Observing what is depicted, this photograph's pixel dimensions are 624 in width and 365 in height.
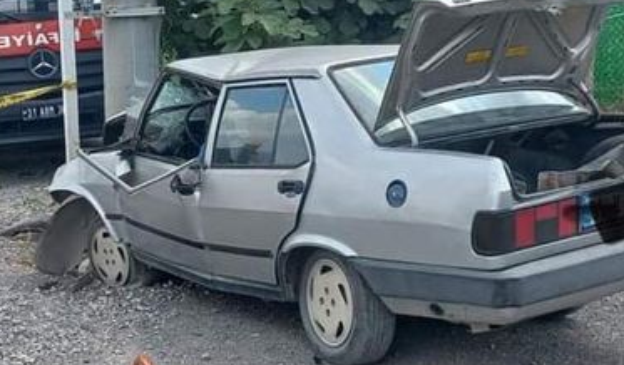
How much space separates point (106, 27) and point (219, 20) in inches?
35.8

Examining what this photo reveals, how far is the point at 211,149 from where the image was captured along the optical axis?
5395 mm

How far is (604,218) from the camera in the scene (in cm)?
446

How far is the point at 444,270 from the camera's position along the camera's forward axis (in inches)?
169

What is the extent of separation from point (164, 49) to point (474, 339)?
5.01m

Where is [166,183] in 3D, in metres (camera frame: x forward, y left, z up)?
(5.59, 0.78, -0.01)

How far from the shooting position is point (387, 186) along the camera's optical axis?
4.47m

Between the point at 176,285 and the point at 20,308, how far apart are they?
93cm

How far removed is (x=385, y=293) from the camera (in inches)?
179

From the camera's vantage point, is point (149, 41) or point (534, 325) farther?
point (149, 41)

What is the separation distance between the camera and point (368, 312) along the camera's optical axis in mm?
4691

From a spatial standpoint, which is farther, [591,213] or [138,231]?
[138,231]

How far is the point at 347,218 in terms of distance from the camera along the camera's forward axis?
15.1 feet

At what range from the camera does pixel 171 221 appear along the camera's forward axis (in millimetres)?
5637

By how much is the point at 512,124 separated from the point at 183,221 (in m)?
1.77

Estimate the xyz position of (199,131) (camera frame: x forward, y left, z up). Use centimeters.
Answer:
(577, 62, 28)

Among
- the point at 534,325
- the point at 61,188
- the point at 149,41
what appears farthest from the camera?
the point at 149,41

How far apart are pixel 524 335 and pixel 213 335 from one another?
1575 mm

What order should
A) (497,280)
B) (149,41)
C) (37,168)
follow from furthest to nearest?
1. (37,168)
2. (149,41)
3. (497,280)

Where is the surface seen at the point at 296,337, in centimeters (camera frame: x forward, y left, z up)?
(538, 8, -79)

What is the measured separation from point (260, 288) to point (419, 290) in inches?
43.1

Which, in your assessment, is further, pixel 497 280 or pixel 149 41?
pixel 149 41

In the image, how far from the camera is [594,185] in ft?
14.6
